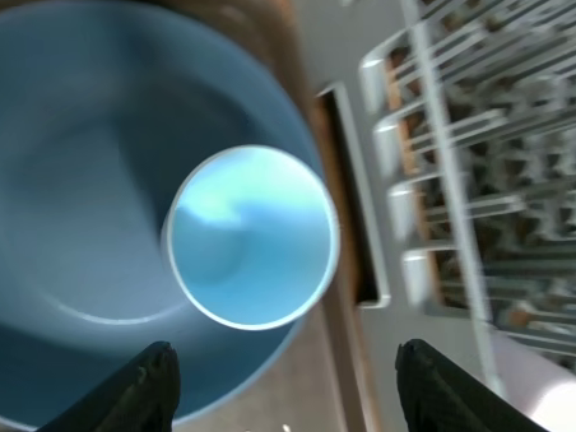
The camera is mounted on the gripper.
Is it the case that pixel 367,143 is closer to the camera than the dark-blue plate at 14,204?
No.

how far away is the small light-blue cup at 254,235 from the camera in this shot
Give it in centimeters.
23.2 cm.

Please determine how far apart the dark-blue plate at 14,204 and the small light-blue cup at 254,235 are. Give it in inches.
4.9 in.

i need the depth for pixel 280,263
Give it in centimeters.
21.0 cm.

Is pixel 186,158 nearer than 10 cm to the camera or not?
No.

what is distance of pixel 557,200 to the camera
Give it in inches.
15.2 in.

